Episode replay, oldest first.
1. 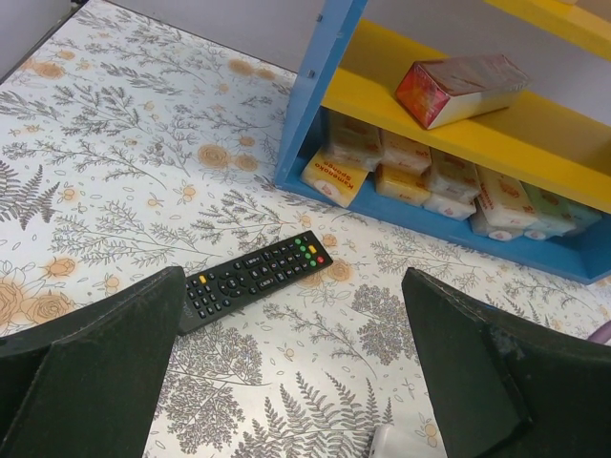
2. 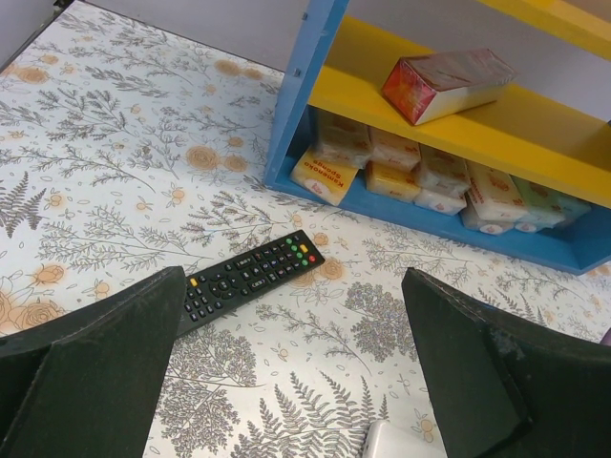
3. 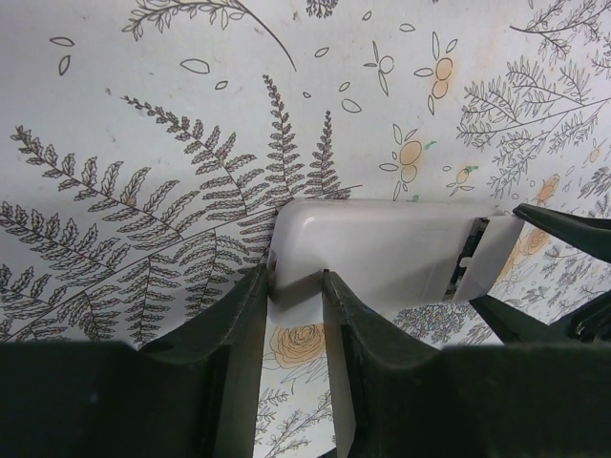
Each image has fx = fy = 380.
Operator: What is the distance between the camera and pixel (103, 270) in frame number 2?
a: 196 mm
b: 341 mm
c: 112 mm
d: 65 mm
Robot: b
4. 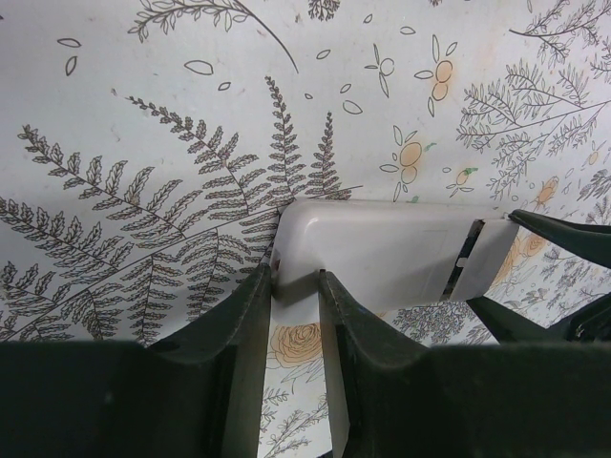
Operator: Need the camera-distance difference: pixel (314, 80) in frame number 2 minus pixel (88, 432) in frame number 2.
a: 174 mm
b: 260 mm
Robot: b
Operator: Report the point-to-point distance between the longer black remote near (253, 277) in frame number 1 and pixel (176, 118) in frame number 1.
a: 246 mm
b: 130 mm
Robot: a
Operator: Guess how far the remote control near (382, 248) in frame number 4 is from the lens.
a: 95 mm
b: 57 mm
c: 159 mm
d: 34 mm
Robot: c
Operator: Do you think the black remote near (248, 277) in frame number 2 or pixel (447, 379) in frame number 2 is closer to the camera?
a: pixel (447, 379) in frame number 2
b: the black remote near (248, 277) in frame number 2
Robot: a
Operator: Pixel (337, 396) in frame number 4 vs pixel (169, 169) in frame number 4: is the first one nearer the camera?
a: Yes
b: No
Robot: a
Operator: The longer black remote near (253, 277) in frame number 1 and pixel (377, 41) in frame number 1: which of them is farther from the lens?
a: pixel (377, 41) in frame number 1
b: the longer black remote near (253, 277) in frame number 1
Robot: a
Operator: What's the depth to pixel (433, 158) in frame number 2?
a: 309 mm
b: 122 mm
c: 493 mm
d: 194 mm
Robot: c
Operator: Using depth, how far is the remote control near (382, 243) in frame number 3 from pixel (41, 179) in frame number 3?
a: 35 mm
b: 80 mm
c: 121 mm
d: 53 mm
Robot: c
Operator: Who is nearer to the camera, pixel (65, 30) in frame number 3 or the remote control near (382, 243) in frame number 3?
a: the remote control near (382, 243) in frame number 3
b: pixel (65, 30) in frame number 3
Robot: b
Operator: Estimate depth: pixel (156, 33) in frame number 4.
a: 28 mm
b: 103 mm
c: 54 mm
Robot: b
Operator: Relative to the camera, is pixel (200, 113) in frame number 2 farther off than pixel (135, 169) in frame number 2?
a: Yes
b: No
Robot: a
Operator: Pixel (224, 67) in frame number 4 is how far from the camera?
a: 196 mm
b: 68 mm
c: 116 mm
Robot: c
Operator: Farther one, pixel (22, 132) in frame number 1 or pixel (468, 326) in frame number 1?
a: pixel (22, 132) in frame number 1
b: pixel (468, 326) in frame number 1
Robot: a
